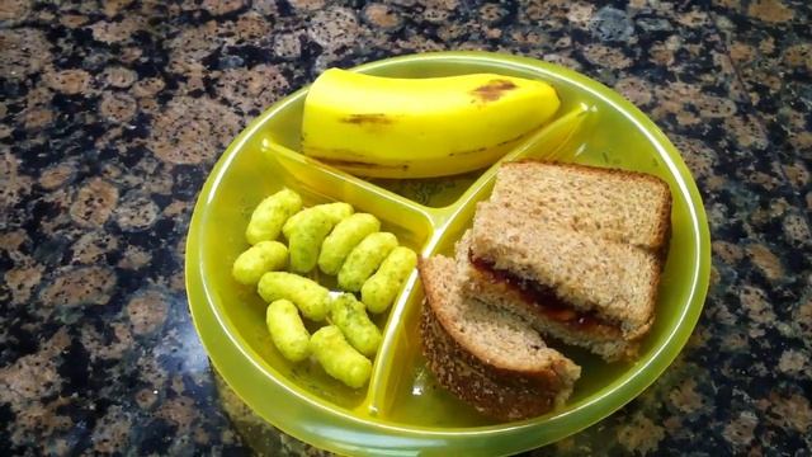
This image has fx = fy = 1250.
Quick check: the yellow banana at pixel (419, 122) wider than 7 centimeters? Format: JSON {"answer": false}
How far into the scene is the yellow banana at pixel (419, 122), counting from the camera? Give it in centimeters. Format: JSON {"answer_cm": 51.0}
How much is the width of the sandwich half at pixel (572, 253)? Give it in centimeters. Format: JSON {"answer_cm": 6.5}
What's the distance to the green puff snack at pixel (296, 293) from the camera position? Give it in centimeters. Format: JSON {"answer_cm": 48.2}
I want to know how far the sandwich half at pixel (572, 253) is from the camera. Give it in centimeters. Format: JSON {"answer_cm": 46.9}
